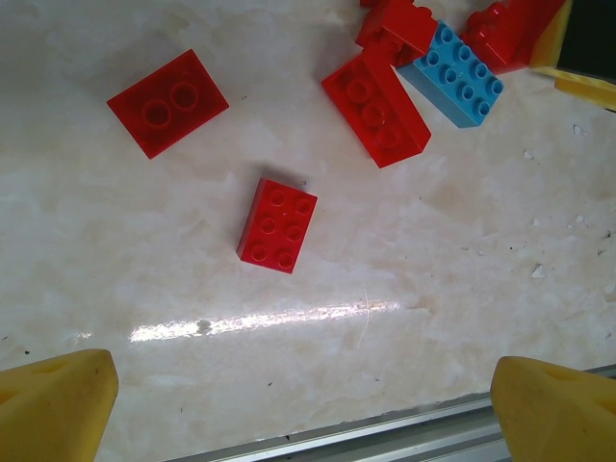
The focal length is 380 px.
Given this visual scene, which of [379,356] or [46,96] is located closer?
[46,96]

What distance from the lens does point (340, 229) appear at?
24.7 centimetres

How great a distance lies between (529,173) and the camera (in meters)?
0.287

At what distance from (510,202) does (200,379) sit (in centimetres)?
25.6

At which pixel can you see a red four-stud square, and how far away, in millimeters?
(166, 102), 183 millimeters

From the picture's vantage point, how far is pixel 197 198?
0.217m

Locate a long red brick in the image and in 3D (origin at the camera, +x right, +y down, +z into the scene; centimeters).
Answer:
(375,106), at (4.2, -7.2, 21.3)

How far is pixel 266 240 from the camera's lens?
21.3 centimetres

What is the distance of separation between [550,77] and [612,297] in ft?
0.697

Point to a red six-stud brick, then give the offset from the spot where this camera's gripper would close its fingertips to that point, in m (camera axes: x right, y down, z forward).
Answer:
(277, 224), offset (-0.014, -0.040, 0.119)

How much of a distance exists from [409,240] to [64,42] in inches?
9.08

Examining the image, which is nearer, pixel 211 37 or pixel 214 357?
pixel 211 37

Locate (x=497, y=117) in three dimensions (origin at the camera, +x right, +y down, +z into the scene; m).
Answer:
(0.140, -0.083, 0.268)

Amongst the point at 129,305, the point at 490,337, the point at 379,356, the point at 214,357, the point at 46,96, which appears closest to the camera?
the point at 46,96

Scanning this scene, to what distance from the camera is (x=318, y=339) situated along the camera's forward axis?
25.8 centimetres

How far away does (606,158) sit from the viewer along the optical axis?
1.012ft

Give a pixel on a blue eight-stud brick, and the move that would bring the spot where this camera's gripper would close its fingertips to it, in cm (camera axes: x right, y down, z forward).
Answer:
(450, 75), offset (9.0, -13.1, 13.5)

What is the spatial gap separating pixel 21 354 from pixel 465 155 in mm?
301

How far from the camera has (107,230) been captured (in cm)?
20.5

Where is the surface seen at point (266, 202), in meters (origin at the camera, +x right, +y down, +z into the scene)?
(-0.020, -0.017, 0.210)

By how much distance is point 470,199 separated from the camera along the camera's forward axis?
27.5cm
